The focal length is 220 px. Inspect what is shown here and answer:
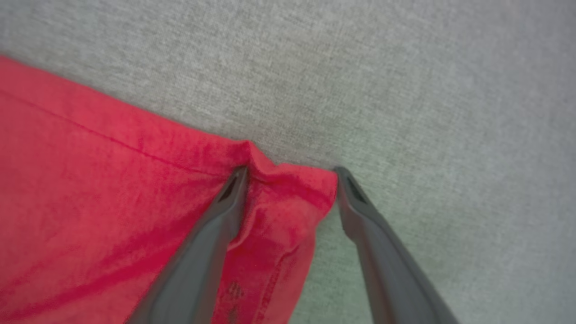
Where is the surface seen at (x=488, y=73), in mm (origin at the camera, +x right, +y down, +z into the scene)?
(105, -45, 110)

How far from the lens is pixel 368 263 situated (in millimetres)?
68

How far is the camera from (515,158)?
0.395 feet

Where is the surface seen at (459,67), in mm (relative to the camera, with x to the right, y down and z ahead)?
(85, -45, 106)

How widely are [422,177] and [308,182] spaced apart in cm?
6.1

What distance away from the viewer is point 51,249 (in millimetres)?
77

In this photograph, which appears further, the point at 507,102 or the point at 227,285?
the point at 507,102

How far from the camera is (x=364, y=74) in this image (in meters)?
0.10

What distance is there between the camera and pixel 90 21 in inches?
2.94

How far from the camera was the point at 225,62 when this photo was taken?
0.08 meters

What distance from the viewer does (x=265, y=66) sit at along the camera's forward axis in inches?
3.44

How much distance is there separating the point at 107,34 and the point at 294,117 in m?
0.07

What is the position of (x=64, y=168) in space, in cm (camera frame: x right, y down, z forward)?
(-7.9, 0.3, 7.6)

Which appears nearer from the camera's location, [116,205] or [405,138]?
[116,205]

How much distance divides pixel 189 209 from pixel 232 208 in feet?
0.07

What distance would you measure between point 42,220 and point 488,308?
0.24 m

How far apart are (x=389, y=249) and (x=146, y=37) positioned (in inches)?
4.30

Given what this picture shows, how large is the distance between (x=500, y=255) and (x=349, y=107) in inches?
5.30

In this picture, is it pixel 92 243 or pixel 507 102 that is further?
pixel 507 102

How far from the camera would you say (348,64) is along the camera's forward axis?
94 mm

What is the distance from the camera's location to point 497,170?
0.388ft
